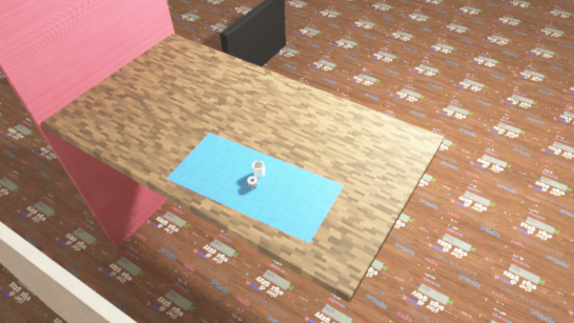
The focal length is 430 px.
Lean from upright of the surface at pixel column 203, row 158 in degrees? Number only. 90
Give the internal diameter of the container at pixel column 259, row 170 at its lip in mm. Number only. 28
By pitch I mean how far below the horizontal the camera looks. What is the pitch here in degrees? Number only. 48
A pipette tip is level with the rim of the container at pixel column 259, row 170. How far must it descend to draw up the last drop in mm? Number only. 31
